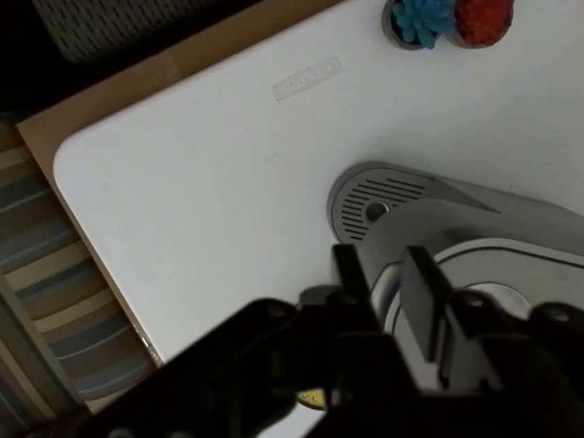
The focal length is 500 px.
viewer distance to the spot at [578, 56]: 22 inches
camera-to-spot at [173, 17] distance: 23 inches
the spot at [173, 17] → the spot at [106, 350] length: 17 inches
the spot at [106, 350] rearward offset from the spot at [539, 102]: 4 inches
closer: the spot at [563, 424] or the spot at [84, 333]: the spot at [563, 424]
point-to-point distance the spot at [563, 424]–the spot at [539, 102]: 22 inches
